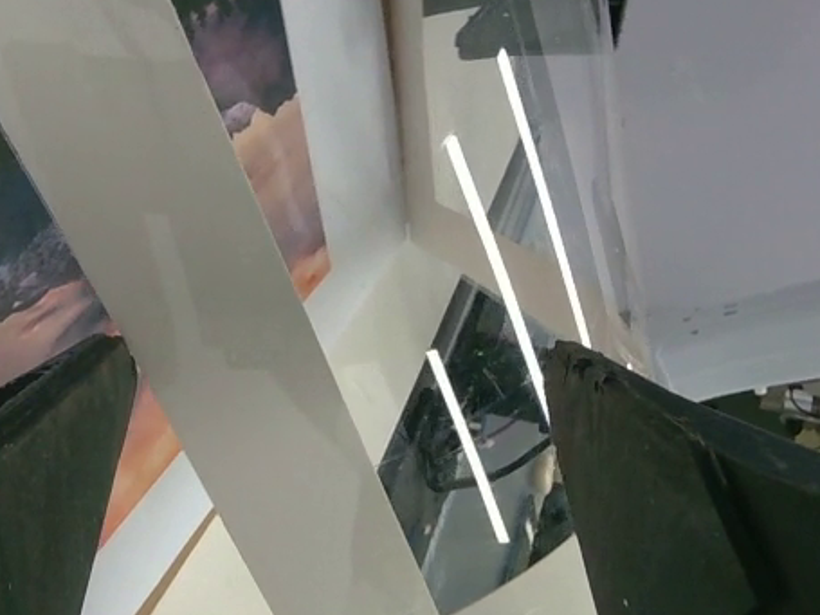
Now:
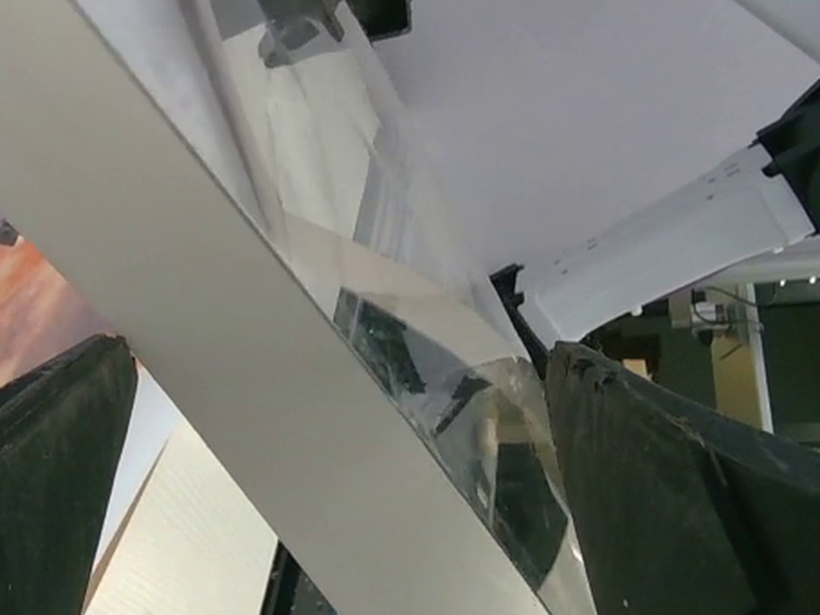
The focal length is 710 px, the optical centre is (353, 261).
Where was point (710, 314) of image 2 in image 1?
[806, 404]
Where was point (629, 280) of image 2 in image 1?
[764, 357]
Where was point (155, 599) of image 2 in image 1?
[237, 568]
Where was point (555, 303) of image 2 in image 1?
[677, 363]
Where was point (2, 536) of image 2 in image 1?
on the gripper
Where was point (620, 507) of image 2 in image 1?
on the gripper
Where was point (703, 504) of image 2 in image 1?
on the gripper
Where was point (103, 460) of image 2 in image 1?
on the gripper
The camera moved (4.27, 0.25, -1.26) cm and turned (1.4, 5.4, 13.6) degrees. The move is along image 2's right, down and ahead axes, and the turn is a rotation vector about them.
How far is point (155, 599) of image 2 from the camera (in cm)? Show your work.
In image 1: (237, 568)
Lens distortion: small
Without the rotation = (237, 568) rotated by (-1.4, -5.4, -13.6) degrees = (246, 621)
Disparity in x = 246 - 155 = 91 px
Pixels from centre = 246 - 353 = -107 px
Depth = (focal length * move right - pixels from centre * move ahead) / disparity = (710 * 4.27 - (-107) * (-1.26)) / 91 = (3031.7 - 134.82) / 91 = 2896.88 / 91 = 31.8 cm
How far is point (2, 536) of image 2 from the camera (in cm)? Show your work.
In image 1: it moves with the camera, so can't triangulate
Depth by eye: about 9.2 cm
